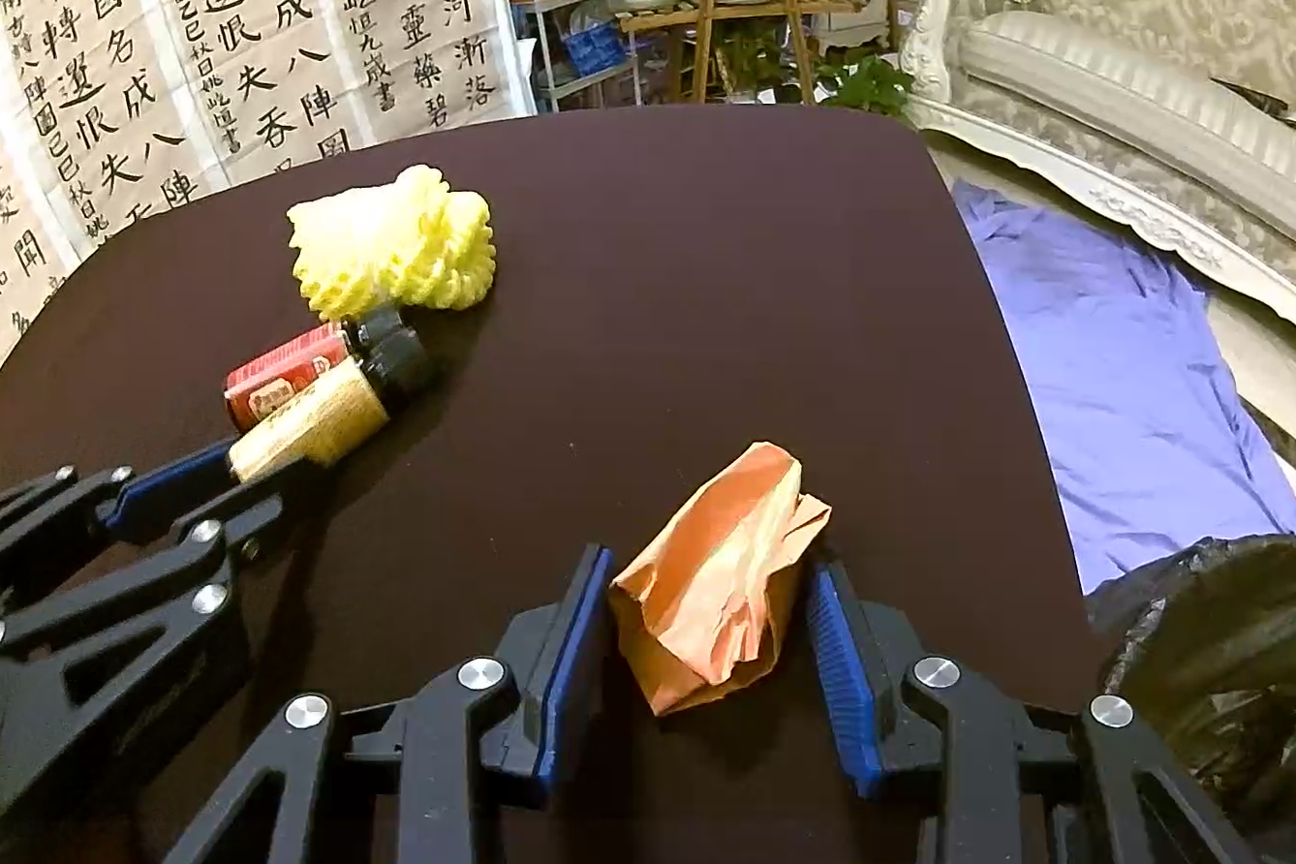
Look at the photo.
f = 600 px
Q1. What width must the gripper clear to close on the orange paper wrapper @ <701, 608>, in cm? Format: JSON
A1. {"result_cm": 3.1}

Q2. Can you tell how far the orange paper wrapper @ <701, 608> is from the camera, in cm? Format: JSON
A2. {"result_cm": 10.6}

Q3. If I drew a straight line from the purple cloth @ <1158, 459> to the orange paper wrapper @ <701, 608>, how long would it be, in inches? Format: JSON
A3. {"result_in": 42.1}

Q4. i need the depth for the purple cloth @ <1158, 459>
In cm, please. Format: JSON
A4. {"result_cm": 83.4}

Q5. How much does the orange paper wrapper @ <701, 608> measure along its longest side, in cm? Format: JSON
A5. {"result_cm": 5.1}

